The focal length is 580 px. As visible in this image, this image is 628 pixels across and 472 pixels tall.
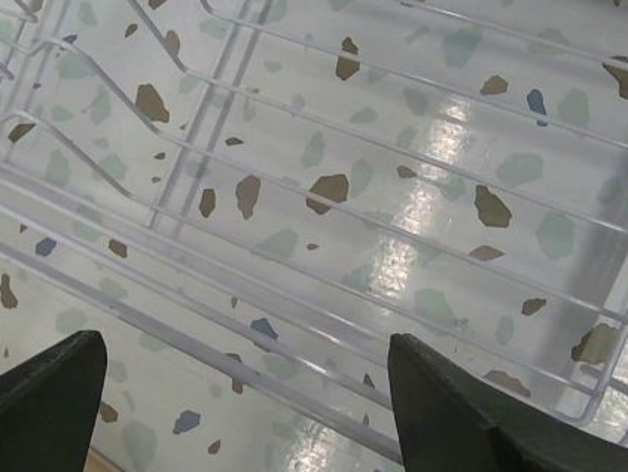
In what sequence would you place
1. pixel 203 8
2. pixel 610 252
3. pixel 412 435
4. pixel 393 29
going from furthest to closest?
pixel 203 8
pixel 393 29
pixel 610 252
pixel 412 435

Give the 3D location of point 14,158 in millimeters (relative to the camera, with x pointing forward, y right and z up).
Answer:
(305, -163, 42)

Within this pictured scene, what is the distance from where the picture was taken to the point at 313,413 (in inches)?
10.18

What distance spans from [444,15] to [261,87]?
0.290 feet

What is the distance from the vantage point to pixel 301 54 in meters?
0.28

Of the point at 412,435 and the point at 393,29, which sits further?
the point at 393,29

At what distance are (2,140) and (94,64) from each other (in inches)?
2.69

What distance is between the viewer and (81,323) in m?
0.29

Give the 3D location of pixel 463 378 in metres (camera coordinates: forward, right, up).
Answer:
(0.112, 0.028, -0.027)

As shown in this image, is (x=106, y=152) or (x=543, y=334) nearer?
(x=543, y=334)

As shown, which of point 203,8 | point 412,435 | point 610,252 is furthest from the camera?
point 203,8

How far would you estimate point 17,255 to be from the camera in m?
0.30

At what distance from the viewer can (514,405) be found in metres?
0.10

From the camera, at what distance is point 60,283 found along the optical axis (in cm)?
29.2

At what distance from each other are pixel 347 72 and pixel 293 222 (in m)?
0.07

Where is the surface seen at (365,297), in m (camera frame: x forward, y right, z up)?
(0.257, 0.022, -0.027)

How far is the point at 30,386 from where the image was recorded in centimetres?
10.1

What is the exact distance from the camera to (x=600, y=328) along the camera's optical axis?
0.779 feet

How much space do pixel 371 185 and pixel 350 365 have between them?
8.1cm

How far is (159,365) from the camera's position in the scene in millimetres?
276

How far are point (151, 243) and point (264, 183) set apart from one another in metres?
0.07

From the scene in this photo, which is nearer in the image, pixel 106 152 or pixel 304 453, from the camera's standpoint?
pixel 304 453

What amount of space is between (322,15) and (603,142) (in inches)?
5.30
